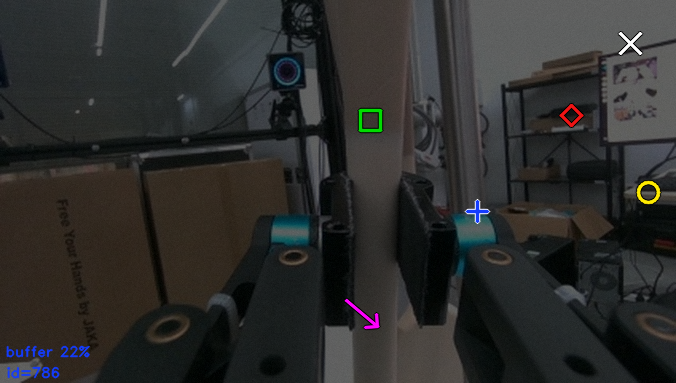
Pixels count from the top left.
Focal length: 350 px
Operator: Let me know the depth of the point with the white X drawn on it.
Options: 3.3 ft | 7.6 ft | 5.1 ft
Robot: 7.6 ft
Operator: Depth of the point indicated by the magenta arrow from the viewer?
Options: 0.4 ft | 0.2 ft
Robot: 0.4 ft
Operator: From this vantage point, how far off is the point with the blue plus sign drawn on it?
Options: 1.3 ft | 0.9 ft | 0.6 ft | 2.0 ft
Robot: 0.6 ft
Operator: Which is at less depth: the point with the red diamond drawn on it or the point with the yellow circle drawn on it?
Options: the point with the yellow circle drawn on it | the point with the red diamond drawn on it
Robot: the point with the yellow circle drawn on it
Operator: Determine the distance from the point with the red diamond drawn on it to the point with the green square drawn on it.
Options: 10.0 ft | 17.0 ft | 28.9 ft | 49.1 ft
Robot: 10.0 ft
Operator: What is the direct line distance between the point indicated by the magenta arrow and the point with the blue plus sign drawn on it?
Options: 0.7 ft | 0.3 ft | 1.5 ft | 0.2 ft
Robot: 0.3 ft
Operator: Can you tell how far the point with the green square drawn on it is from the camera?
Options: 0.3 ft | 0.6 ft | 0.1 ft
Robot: 0.3 ft
